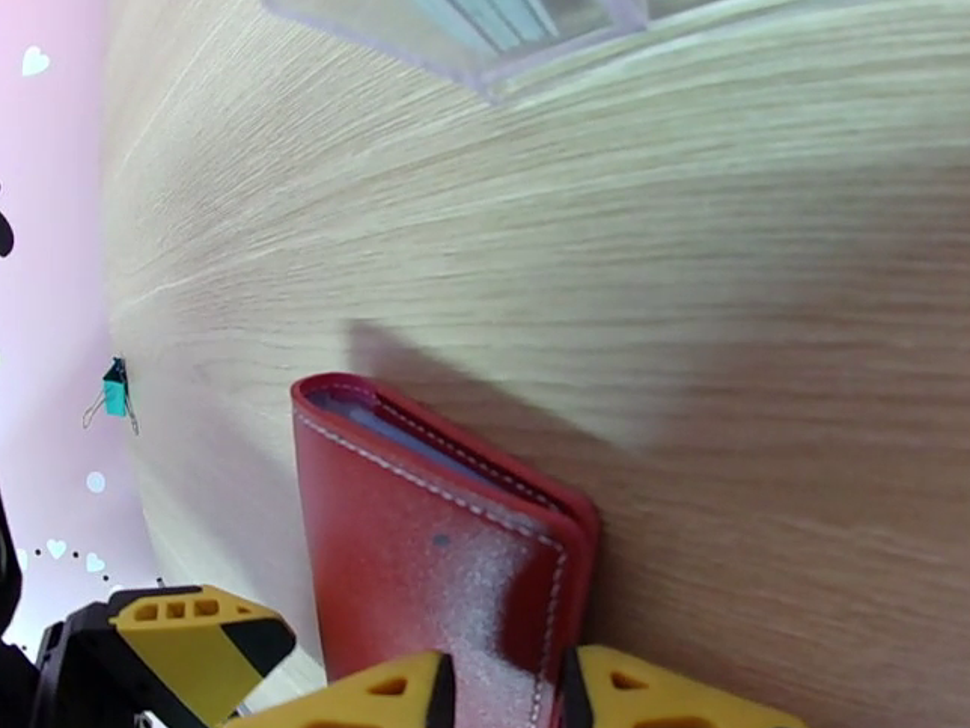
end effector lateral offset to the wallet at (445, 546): Left: 1.1 centimetres
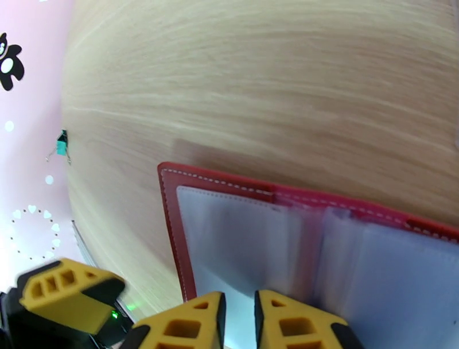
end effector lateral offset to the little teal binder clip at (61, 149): Left: 31.7 centimetres
